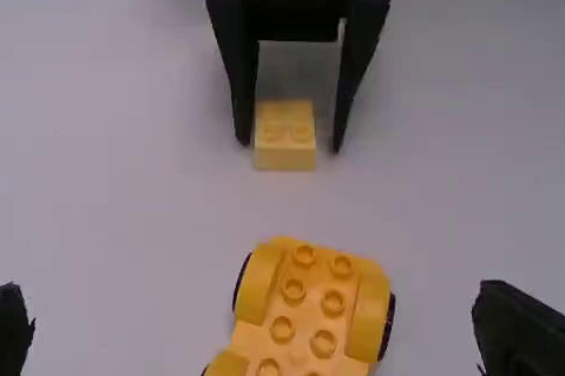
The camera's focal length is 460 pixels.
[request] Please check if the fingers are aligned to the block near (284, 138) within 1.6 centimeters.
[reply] no
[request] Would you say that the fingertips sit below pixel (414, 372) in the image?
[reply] no
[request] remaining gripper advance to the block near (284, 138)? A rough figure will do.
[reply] 15 centimeters
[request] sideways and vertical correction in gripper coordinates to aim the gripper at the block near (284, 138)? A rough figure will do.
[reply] 2 centimeters to the right and 4 centimeters down
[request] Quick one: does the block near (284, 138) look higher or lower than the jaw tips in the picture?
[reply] higher
